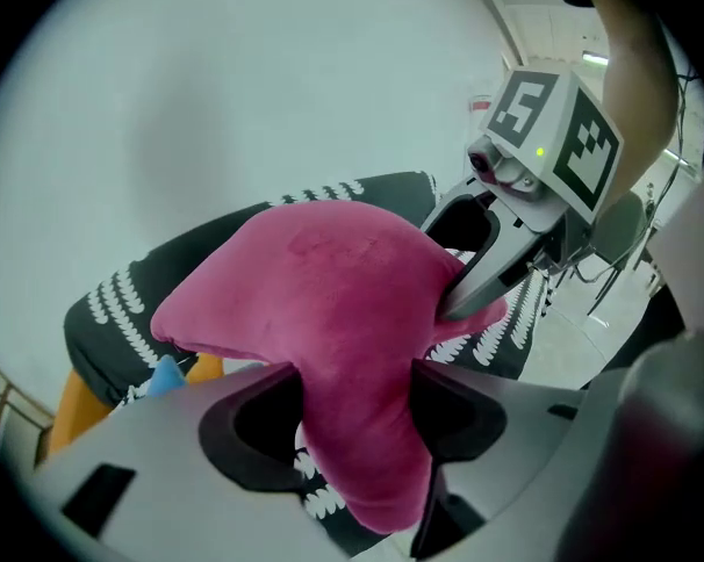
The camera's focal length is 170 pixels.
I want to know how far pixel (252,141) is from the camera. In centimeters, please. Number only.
36.3

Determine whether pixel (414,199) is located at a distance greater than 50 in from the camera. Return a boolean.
False

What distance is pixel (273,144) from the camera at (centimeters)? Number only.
39.9

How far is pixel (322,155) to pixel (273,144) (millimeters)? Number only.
160

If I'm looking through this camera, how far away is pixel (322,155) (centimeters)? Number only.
49.4

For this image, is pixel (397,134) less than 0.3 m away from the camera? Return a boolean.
False

